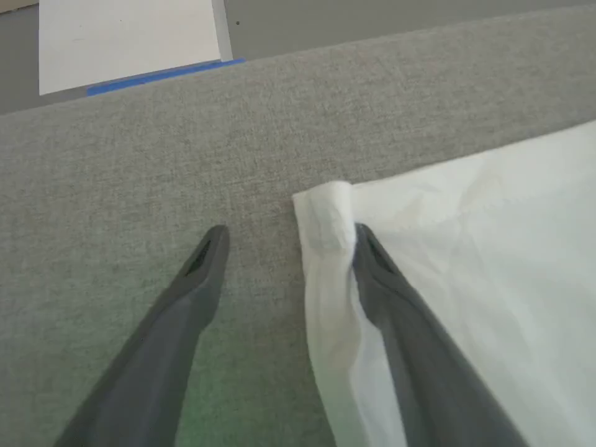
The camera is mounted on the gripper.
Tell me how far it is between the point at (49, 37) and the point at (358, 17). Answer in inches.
Approximately 16.6 inches
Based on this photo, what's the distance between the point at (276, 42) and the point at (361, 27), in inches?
Approximately 5.2 inches
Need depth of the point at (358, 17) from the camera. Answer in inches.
Approximately 18.2 inches
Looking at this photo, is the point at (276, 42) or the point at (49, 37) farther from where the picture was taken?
The point at (276, 42)
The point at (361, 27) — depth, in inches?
Approximately 18.1 inches
